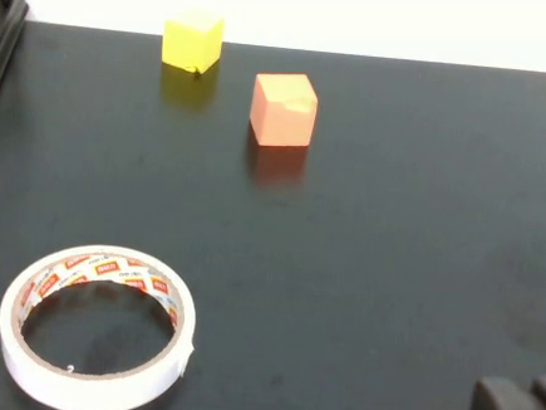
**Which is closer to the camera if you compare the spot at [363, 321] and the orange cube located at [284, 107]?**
The spot at [363, 321]

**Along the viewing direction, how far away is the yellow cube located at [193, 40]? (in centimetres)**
59.5 centimeters

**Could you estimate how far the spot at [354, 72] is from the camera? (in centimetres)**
65.8 centimeters

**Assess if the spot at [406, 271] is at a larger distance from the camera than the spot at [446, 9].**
No

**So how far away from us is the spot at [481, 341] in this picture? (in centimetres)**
43.8 centimeters

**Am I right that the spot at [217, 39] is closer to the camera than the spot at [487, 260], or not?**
No

